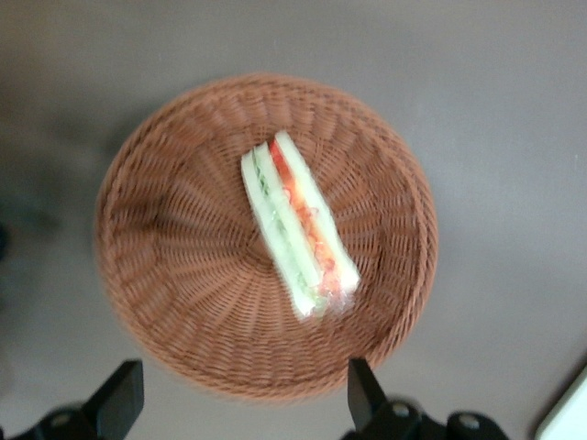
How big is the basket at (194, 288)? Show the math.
Physical size ~ 28.8 cm
Edge pixels: (149, 119), (386, 356)
Apparent size = sqrt((386 - 149)**2 + (356 - 119)**2) = 335 px
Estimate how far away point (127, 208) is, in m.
0.303
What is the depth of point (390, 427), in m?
0.097
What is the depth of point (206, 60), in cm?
31.8
